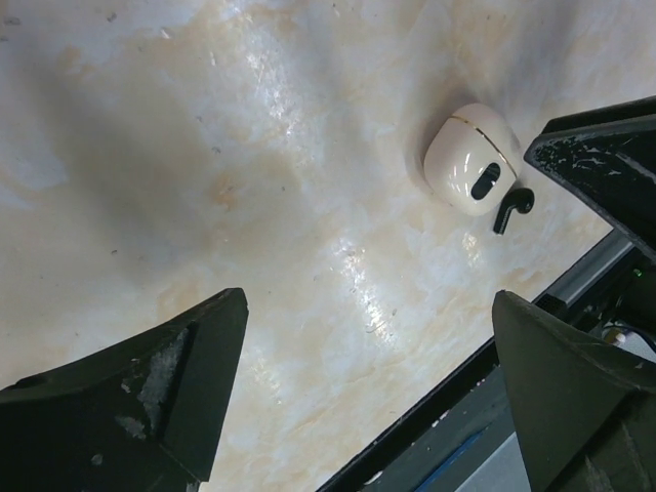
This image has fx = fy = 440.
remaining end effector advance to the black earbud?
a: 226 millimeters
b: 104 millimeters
b
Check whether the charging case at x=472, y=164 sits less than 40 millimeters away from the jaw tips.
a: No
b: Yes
a
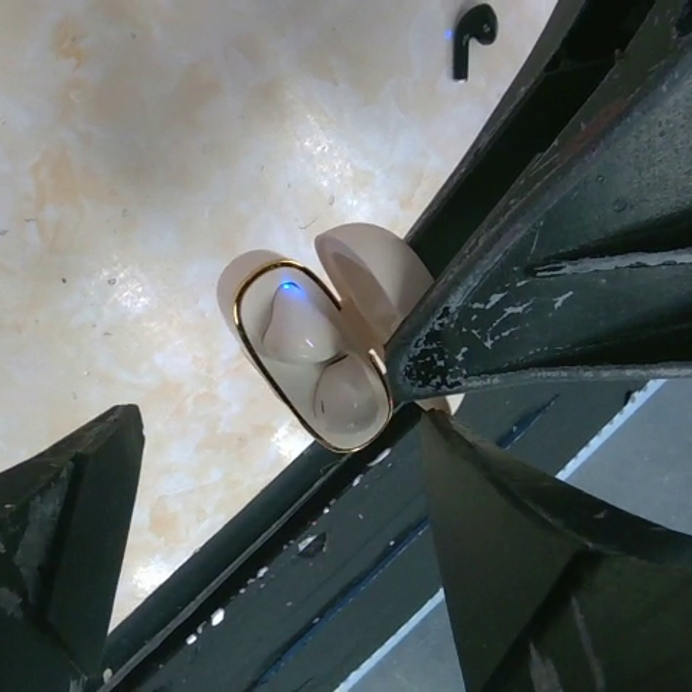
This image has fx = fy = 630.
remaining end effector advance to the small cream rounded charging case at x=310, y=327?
5 millimeters
